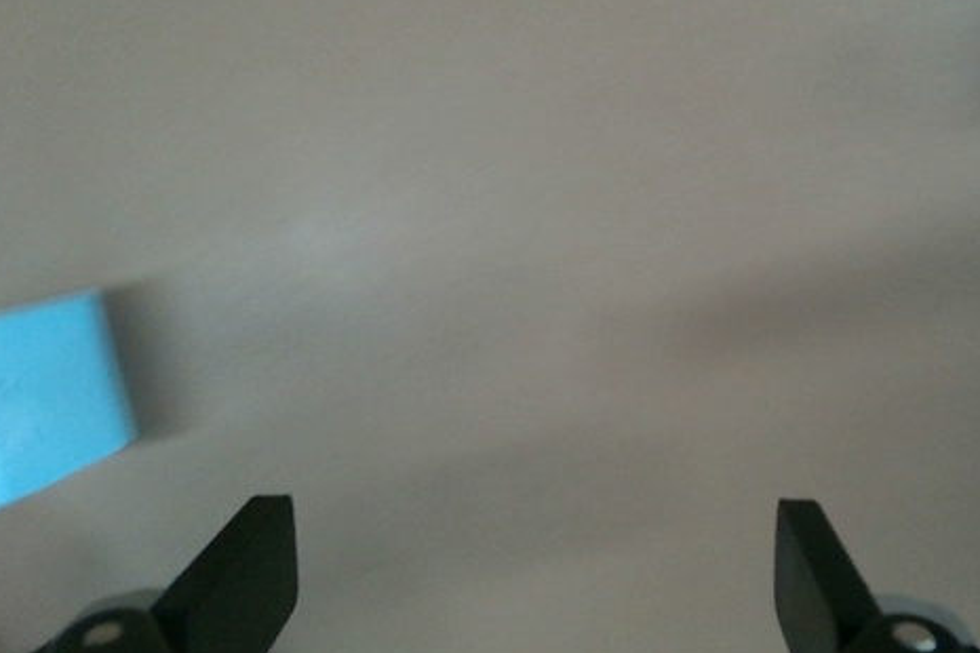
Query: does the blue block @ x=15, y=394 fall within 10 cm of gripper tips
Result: No
